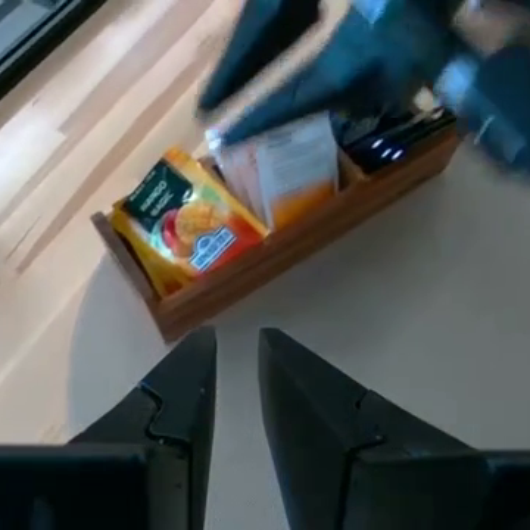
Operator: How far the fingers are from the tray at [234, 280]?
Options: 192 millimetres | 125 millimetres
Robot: 192 millimetres
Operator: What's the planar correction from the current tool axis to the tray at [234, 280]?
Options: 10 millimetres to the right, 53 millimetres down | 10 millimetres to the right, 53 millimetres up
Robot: 10 millimetres to the right, 53 millimetres down
